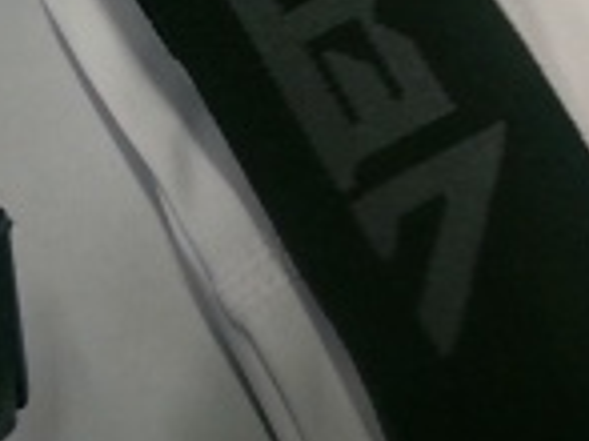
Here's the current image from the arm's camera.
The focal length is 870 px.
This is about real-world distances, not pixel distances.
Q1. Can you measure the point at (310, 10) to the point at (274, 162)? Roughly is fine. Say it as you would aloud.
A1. Two centimetres.

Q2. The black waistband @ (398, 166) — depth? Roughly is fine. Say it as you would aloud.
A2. Nine centimetres.

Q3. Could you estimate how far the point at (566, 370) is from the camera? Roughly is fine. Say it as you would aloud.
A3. Nine centimetres.

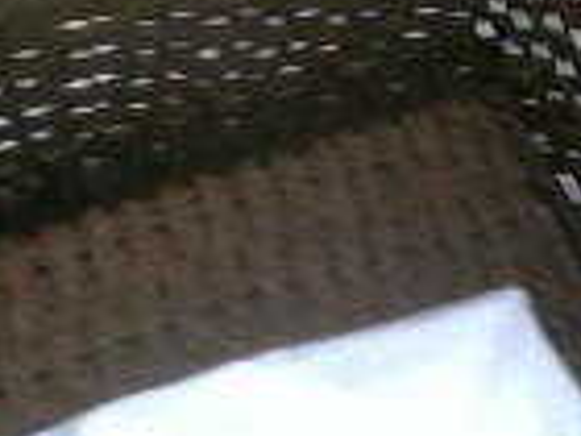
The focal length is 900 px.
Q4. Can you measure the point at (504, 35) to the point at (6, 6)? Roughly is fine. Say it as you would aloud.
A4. Fifteen centimetres.

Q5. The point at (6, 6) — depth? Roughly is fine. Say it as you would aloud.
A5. Twenty-one centimetres.

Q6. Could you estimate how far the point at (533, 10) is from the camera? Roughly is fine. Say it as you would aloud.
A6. Twenty-seven centimetres.

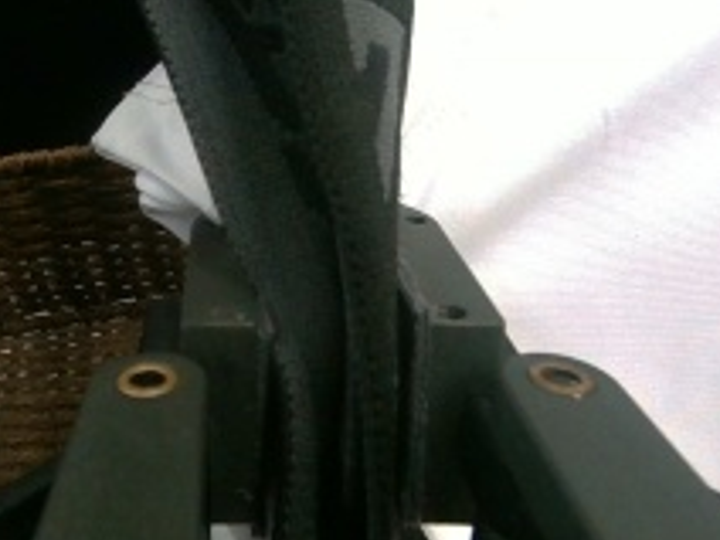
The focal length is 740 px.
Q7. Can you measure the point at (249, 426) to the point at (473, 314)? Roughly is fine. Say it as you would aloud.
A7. Three centimetres.

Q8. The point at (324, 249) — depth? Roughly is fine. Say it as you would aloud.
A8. Eight centimetres.

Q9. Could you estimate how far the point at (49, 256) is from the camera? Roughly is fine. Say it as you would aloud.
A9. Thirty-seven centimetres.

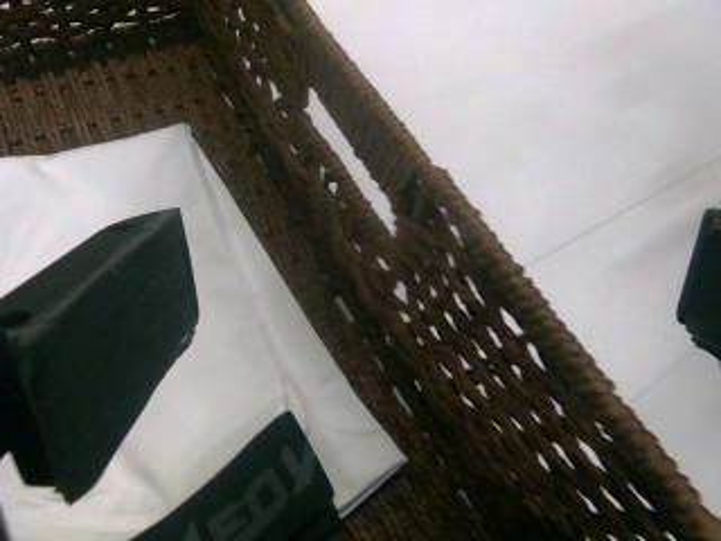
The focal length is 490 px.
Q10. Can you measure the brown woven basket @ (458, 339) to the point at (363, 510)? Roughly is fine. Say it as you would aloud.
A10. Nine centimetres.

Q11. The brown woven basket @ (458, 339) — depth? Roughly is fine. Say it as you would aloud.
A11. Seventeen centimetres.

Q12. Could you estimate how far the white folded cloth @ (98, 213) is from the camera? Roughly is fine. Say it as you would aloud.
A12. Twenty-four centimetres.

